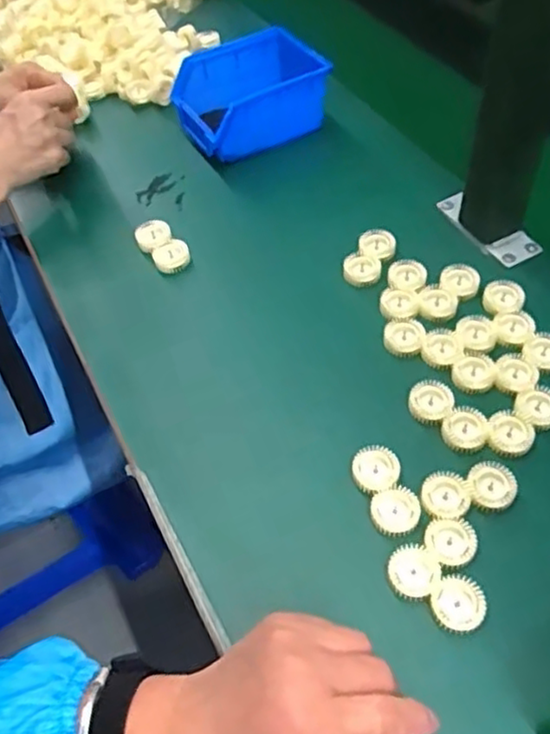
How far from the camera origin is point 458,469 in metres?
0.456

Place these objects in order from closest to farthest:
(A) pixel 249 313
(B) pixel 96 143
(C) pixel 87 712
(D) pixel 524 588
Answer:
(C) pixel 87 712 → (D) pixel 524 588 → (A) pixel 249 313 → (B) pixel 96 143

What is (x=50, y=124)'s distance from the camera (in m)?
0.605

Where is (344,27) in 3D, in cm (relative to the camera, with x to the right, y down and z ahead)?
(8.3, -40.9, 77.9)

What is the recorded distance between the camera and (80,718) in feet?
1.212

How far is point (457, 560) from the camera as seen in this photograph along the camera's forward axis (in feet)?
1.368

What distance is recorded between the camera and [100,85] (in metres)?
0.762

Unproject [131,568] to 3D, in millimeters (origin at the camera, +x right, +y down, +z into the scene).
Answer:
(-248, 345, 1181)

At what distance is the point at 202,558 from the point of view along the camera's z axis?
44.4 cm

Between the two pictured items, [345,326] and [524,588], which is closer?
[524,588]

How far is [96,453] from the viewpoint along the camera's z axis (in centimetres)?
87.4

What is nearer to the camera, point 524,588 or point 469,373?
point 524,588

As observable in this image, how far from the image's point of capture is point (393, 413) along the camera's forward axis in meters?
0.487

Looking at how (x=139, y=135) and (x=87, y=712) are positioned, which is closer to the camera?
(x=87, y=712)

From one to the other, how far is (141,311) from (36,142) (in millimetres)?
184

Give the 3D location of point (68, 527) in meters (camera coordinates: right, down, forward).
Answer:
(-0.405, 0.313, 1.343)

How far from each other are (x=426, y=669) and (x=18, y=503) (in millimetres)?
616

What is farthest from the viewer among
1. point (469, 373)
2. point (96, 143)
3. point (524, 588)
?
point (96, 143)

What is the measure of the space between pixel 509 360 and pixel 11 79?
0.568 metres

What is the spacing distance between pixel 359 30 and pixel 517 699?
700 mm

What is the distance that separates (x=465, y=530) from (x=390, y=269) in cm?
23.5

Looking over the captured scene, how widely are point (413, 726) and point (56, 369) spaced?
59.2cm

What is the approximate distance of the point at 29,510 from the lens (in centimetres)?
86.0
